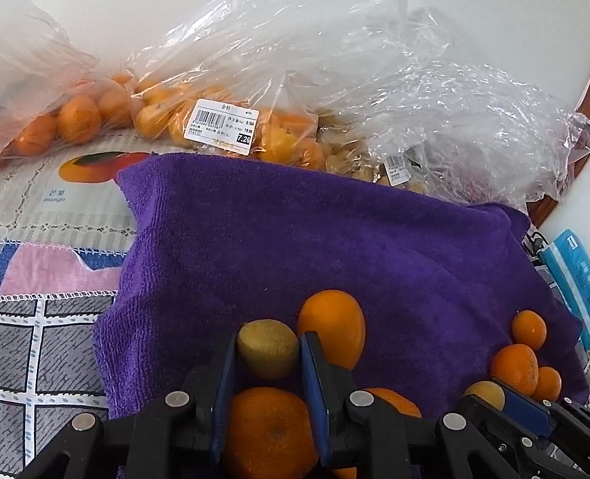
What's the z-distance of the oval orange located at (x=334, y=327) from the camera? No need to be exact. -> It's about 128 mm away.
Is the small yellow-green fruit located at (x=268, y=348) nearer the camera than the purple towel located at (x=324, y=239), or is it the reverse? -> The small yellow-green fruit.
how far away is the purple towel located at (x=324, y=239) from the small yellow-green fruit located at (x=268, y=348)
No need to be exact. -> approx 106 mm
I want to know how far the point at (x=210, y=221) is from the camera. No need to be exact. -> It's 158 mm away.
